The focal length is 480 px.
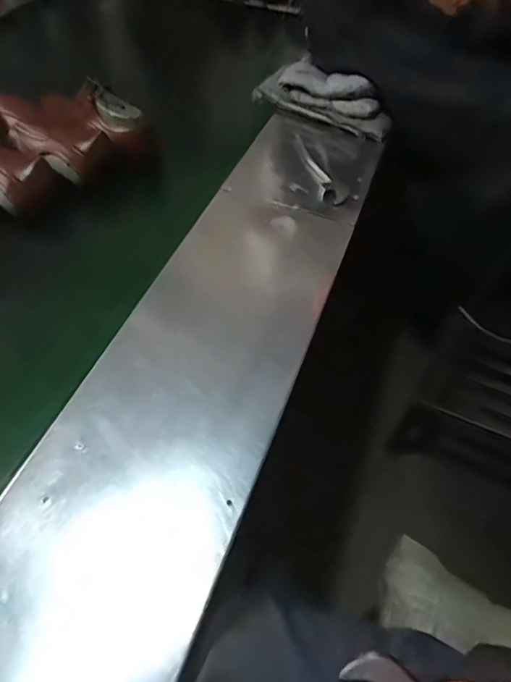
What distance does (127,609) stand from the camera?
16.46 inches

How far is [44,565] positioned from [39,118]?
77.2 cm

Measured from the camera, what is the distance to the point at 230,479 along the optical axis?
48.1cm

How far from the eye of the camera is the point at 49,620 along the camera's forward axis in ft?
1.336

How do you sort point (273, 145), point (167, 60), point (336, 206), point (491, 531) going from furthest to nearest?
point (167, 60), point (491, 531), point (273, 145), point (336, 206)

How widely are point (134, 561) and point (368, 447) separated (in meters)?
0.957

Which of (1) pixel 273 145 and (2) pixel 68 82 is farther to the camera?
(2) pixel 68 82

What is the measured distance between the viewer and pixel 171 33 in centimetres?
172.0

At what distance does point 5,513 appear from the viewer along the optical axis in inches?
17.86

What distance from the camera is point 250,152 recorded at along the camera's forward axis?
41.14 inches

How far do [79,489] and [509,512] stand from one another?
3.625 ft

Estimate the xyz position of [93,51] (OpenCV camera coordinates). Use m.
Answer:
(-0.574, -1.029, 1.718)

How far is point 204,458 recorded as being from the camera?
49.3 centimetres

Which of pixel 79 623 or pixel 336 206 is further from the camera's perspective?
pixel 336 206

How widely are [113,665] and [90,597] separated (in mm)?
57

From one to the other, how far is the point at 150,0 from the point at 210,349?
1.682 m

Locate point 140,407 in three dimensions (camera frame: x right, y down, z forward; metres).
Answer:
(-0.123, 0.072, 0.518)

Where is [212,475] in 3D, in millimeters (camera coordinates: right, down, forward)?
(-43, 134, 484)

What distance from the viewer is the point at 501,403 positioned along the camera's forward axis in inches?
44.36

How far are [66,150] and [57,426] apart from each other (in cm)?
49.4

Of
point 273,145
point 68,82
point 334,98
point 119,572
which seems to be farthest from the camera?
point 68,82

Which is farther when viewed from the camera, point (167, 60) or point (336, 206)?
point (167, 60)

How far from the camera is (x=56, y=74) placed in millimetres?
1594
